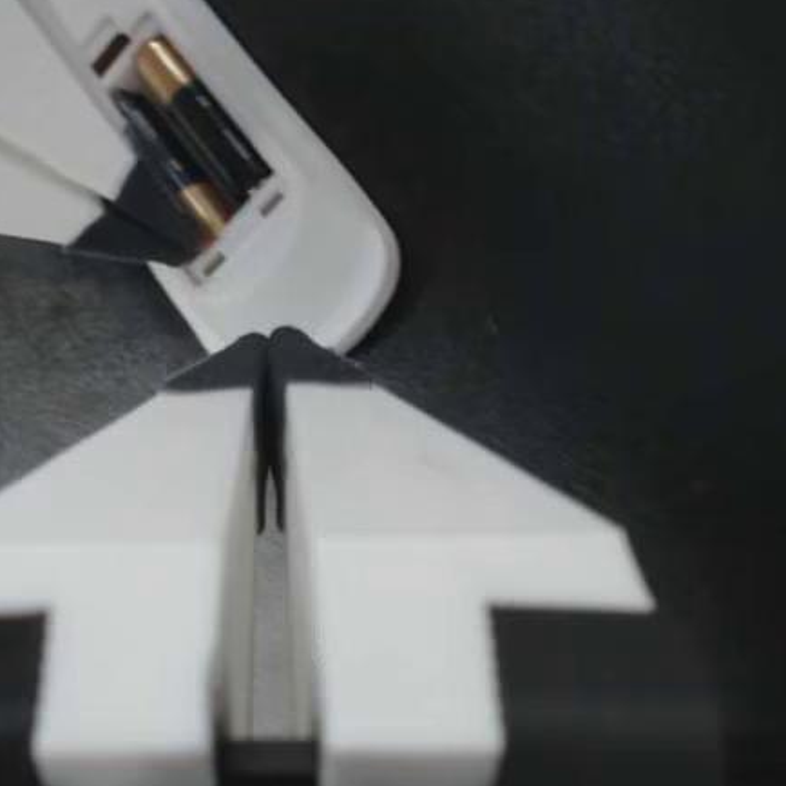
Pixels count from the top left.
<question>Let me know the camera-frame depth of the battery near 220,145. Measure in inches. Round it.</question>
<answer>The camera sees the battery near 220,145 at a depth of 11 in.</answer>
